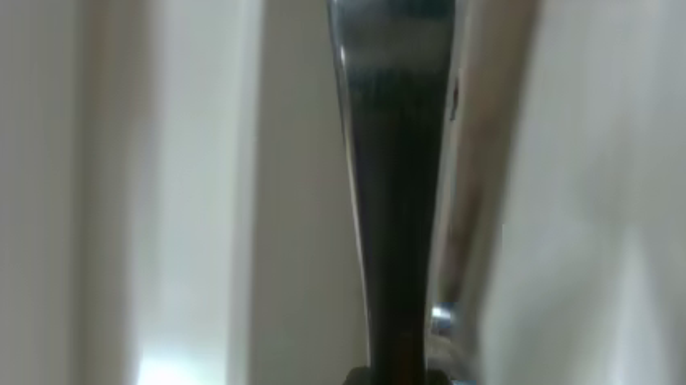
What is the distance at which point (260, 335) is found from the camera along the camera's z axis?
6.59 inches

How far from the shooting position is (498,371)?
0.14 meters

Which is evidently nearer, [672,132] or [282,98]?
[672,132]

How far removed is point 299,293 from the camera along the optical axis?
0.16m

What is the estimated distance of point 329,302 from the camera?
16.0cm

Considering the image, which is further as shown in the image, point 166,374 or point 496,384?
point 166,374

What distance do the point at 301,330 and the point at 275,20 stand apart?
9.6 cm

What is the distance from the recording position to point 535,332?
14.2 centimetres

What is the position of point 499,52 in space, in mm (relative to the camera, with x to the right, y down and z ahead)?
(44, -39, 144)

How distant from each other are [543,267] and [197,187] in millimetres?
110

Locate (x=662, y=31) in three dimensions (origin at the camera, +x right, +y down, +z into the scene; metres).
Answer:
(0.083, -0.042, 0.130)

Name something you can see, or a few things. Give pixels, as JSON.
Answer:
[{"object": "metal utensil", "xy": [397, 156]}]

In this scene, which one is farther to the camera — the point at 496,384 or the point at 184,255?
the point at 184,255

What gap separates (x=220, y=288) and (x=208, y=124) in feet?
0.17

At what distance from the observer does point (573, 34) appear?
13.8cm

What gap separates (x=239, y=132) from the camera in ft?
0.56

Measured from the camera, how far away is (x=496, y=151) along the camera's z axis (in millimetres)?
145

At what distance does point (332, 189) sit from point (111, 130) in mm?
82
